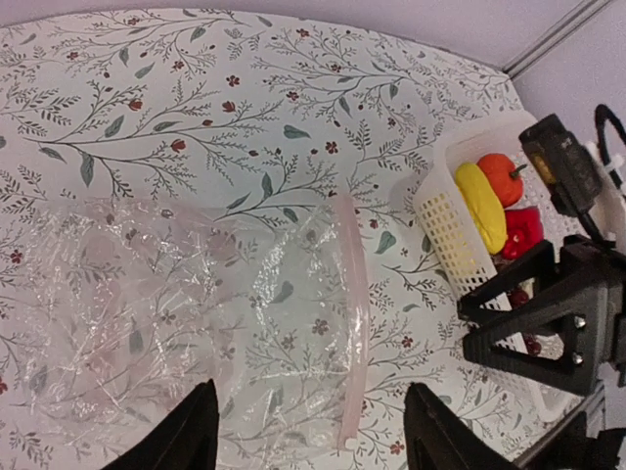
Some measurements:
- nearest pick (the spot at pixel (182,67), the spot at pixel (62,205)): The spot at pixel (62,205).
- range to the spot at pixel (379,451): 11.8 in.
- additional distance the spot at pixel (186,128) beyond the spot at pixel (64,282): 3.1 in.
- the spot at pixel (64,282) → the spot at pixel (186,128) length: 7.8 in.
